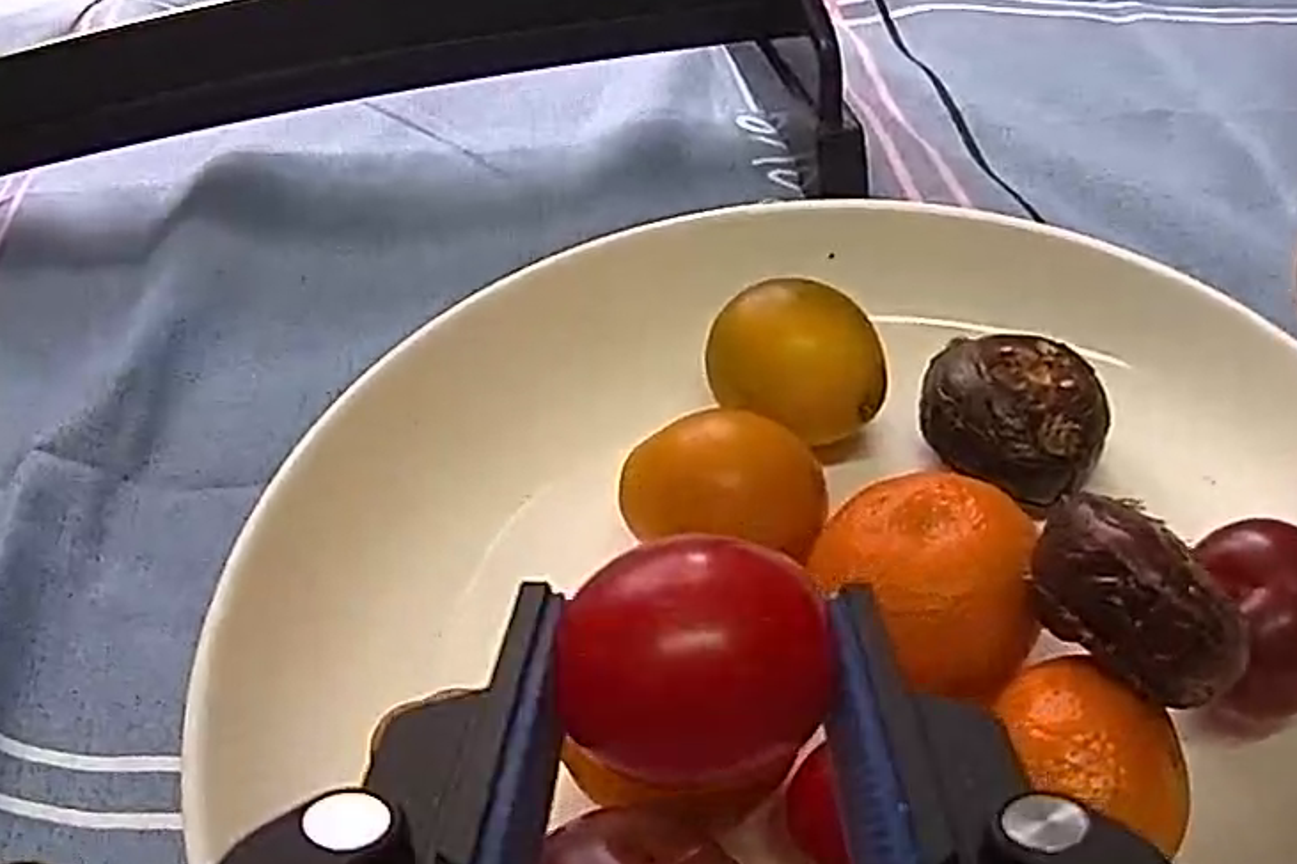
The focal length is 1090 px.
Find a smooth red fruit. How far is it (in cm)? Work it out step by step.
Position in the image: (694, 657)
Edge pixels: (559, 660), (833, 660)
Size in the image = 833 − 559 = 274 px
Real size ≈ 2.8 cm
Distance from the camera = focal length × real size / size in the image = 1090 × 2.8 / 274 = 11.1 cm
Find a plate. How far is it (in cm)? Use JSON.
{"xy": [282, 604], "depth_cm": 19.6}
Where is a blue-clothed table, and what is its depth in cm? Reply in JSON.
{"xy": [1205, 36], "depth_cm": 43.3}
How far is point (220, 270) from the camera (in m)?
0.309
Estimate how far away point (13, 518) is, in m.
0.224
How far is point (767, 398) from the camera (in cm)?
23.4
